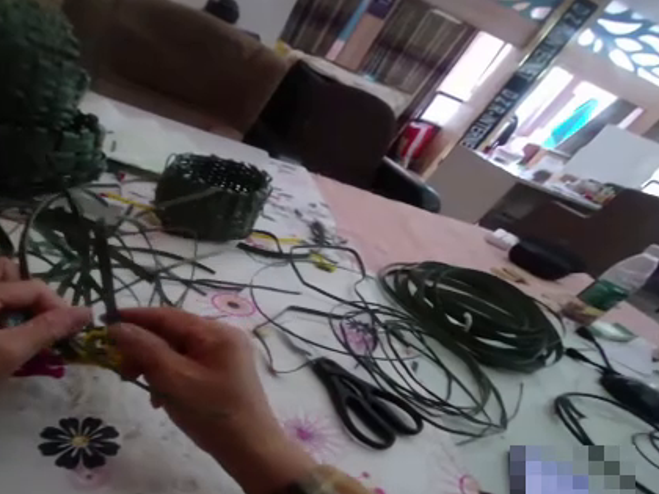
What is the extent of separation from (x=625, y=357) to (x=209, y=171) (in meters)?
0.833

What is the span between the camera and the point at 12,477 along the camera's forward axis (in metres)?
0.242

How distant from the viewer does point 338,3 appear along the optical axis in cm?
498.5

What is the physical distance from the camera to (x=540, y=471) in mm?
471

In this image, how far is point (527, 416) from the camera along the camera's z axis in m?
0.557

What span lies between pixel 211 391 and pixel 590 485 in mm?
444

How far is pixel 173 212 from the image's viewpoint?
24.85 inches

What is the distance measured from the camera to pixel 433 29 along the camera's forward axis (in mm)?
5650

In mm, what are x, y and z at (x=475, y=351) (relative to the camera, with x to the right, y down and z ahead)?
(189, 186, 654)

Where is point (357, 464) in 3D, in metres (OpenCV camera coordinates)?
(0.022, 0.234, 0.372)

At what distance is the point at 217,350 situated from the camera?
26.1cm

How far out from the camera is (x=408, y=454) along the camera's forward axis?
1.336 feet

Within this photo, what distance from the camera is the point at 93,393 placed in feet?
1.079

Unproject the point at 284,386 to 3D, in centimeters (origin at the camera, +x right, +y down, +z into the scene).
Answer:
(-4.2, 16.9, 42.5)
